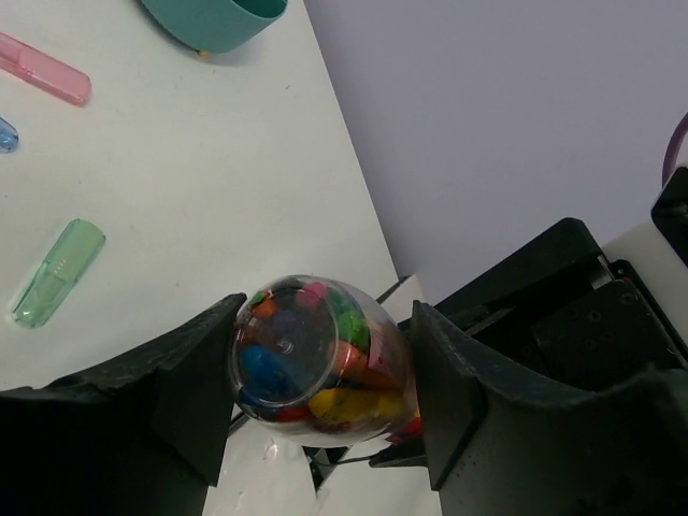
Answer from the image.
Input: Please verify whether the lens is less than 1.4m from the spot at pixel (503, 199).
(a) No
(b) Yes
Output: b
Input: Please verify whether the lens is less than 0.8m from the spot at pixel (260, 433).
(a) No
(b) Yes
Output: b
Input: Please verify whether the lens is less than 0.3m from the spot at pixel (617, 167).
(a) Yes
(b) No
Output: b
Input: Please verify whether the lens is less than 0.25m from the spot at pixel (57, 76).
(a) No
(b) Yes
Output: a
